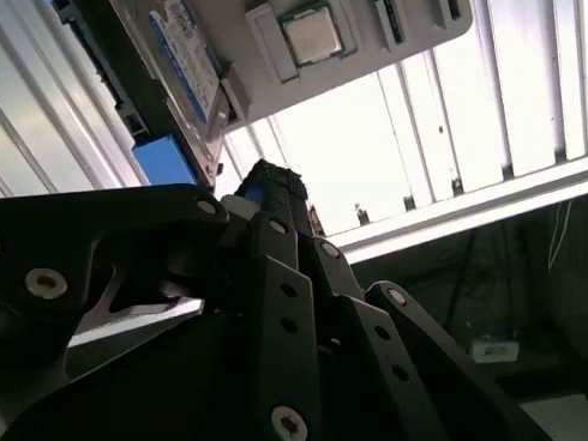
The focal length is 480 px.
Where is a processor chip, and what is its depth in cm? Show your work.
Location: (310, 29)
Edges: (304, 11), (320, 60)
Size in the image = √((320 − 304)² + (60 − 11)²) = 52 px
True size ≈ 3.4 cm
Distance = focal length × true size ÷ size in the image = 480 × 3.4 ÷ 52 = 31.4 cm
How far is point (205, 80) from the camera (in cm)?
27.7
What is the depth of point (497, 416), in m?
0.091
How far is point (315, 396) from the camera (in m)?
0.073
